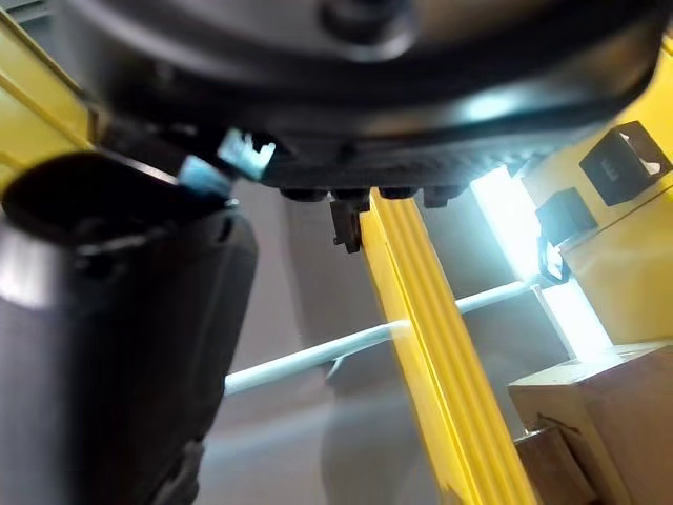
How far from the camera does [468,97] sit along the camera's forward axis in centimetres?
4.6

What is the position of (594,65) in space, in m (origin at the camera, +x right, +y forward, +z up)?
(0.033, 0.041, 0.026)

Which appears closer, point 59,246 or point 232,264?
point 59,246

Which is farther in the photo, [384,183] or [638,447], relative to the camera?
[638,447]

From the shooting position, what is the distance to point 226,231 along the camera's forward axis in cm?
6.0

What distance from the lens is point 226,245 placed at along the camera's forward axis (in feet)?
0.197

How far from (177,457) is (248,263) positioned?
0.041 meters

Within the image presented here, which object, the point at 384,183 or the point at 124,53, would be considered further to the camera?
the point at 384,183

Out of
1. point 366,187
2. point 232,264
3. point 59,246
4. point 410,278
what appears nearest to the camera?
point 59,246

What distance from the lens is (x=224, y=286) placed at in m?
0.062

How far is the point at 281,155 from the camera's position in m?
0.066

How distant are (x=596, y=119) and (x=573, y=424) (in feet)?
1.629

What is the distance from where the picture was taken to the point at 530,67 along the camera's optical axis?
42mm

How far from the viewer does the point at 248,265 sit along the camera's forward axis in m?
0.069

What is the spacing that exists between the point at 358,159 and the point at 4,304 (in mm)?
59

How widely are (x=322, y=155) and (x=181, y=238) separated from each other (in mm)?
30

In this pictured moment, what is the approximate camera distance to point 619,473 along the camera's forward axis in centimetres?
35.6

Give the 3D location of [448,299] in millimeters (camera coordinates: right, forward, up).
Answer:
(101, 304, -39)

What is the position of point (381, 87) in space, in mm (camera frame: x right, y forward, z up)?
(5, 45, 24)

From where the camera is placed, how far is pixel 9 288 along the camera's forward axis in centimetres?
4.1

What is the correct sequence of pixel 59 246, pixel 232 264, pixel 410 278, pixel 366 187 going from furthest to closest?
pixel 410 278, pixel 366 187, pixel 232 264, pixel 59 246
